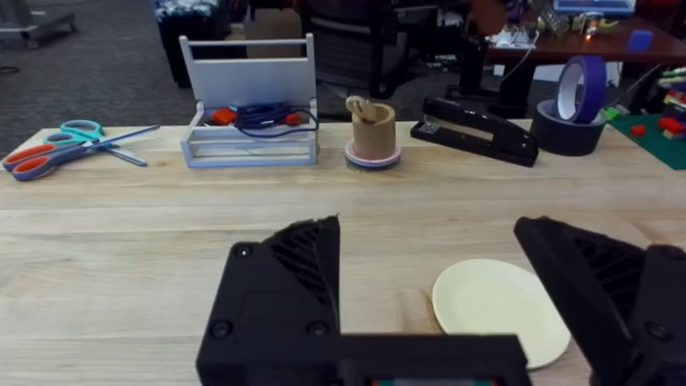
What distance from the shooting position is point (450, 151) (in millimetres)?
579

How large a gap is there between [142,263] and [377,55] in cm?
161.2

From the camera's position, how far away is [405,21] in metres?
1.821

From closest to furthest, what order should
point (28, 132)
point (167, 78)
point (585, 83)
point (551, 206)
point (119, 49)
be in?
point (551, 206), point (585, 83), point (28, 132), point (167, 78), point (119, 49)

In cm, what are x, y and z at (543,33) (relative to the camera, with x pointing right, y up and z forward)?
(75.0, 59.9, 143.3)

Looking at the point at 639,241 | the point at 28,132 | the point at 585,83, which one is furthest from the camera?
the point at 28,132

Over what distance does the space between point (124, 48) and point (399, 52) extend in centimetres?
348.1

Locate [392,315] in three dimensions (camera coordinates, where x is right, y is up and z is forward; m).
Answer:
(0.047, -0.106, 0.349)

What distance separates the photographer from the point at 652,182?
507 mm

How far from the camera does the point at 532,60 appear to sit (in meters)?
1.351

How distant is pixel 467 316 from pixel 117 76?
3.892 metres

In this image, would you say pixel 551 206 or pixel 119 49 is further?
pixel 119 49

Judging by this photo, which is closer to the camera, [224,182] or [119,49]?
[224,182]

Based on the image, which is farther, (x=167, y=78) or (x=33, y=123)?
(x=167, y=78)

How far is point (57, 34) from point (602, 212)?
586.6cm

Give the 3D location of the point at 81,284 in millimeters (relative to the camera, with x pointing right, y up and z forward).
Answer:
(-253, -86, 383)

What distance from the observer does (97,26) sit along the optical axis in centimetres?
490.4

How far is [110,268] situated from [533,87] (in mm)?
2980

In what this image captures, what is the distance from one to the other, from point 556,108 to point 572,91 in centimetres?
3.3

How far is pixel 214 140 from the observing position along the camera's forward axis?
1.823 feet

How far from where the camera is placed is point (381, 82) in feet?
6.255

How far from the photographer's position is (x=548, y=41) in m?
1.385

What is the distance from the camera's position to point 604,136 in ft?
1.995
